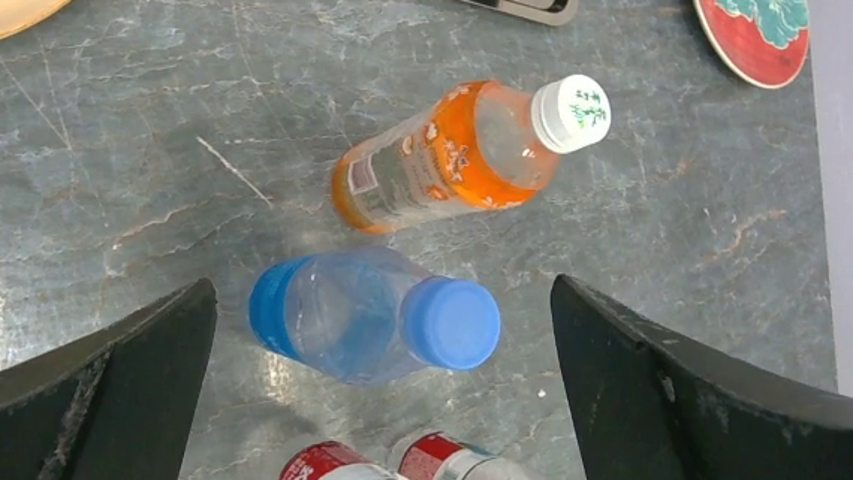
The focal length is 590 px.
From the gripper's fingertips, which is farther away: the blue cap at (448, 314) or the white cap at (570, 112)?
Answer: the white cap
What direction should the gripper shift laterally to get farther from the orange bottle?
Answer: left
